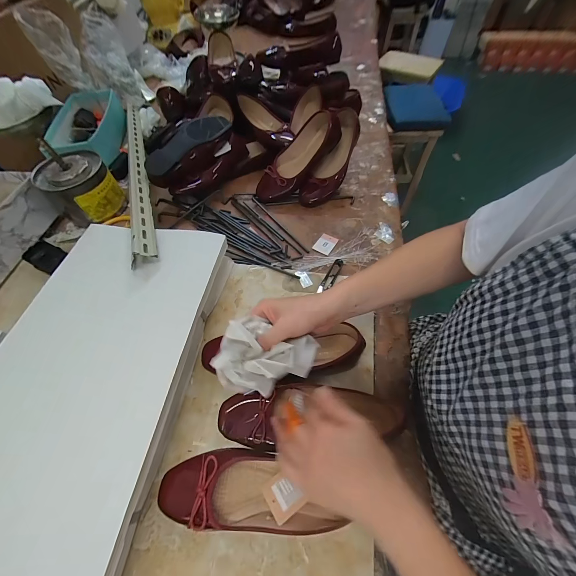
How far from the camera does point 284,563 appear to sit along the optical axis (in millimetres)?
309

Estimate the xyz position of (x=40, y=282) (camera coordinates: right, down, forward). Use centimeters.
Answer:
(-48.0, -1.0, 51.9)

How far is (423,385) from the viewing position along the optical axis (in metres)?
0.351

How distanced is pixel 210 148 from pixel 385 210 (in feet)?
1.426

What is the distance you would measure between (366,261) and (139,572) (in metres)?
0.553

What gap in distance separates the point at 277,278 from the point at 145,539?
406 mm

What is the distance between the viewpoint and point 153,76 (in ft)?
3.144

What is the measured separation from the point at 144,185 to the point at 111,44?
559 mm

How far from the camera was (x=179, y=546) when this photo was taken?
0.320 metres

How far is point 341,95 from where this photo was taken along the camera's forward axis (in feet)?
2.747

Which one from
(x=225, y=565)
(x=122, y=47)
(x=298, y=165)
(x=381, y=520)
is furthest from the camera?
(x=122, y=47)

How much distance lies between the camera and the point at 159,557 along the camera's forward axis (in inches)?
12.44

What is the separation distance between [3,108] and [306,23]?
1.094 m

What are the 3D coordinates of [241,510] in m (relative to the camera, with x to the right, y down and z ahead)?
(-0.056, 0.270, 0.325)

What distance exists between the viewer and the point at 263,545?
0.320m

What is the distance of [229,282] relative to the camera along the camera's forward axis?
515 millimetres

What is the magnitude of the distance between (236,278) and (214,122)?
1.285 ft

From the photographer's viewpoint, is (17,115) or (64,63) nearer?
(17,115)

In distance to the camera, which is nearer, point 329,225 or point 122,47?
point 329,225

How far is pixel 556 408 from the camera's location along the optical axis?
0.170 metres

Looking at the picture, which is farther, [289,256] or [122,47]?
[122,47]

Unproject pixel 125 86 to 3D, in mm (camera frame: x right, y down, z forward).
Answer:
(-497, -618, 818)

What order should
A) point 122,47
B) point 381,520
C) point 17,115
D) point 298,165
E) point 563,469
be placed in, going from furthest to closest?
1. point 122,47
2. point 298,165
3. point 17,115
4. point 381,520
5. point 563,469
